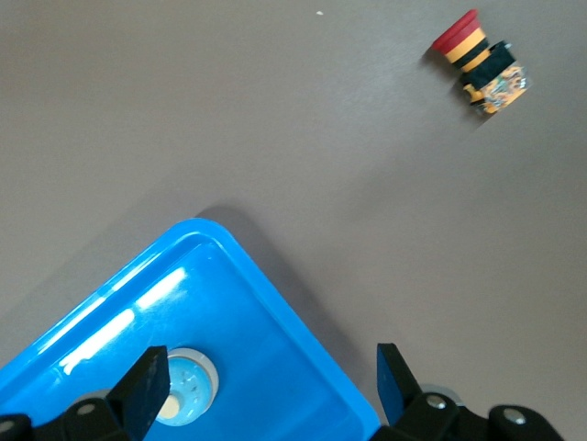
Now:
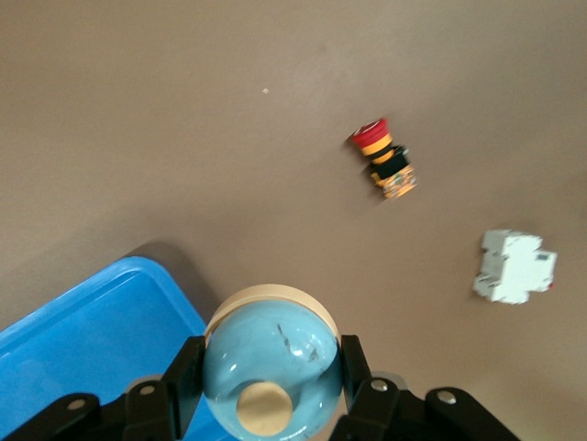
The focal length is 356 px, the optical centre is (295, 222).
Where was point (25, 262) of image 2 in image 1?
[87, 242]
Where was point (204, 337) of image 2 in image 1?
on the gripper
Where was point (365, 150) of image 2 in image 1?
[451, 55]
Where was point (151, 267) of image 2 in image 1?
[213, 230]
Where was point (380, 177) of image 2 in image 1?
[476, 88]
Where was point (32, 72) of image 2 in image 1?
[80, 40]
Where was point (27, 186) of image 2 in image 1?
[84, 160]
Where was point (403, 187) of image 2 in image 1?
[510, 94]
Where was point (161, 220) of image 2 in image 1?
[220, 180]
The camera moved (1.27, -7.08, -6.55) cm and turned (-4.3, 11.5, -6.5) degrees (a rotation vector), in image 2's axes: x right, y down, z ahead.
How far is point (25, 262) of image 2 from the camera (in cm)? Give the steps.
Same point in image 1: (87, 242)
Lens distortion: small
Corrected for the turn = (87, 242) rotated by (4.3, -11.5, 6.5) degrees = (-23, 184)
Parallax in y = 184 - 262 = -78 px
Pixels from centre = 184 - 222 = -38 px
Depth = (focal length * move down - pixels from centre * move ahead) / parallax = (356 * (-7.08) - (-38) * (-6.55)) / (-78) = (-2520.48 - 248.9) / (-78) = -2769.38 / (-78) = 35.5 cm
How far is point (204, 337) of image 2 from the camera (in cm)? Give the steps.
Same point in image 1: it moves with the camera, so can't triangulate
Depth by eye: about 15.6 cm
